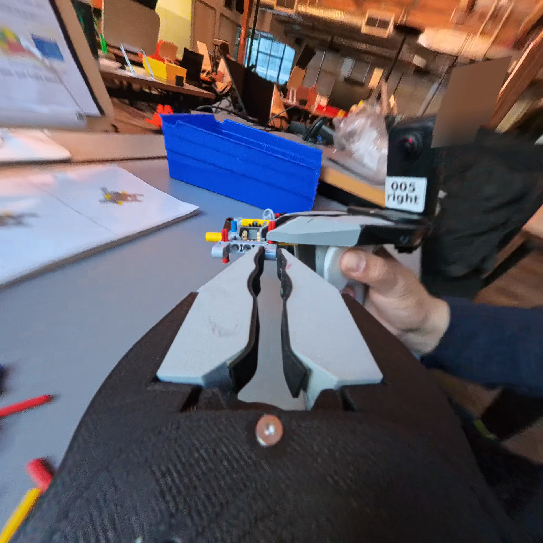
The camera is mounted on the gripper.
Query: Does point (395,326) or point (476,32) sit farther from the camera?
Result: point (476,32)
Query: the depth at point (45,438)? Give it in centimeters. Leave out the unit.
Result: 12.7
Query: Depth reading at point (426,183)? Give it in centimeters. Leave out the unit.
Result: 20.1
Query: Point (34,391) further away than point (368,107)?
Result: no
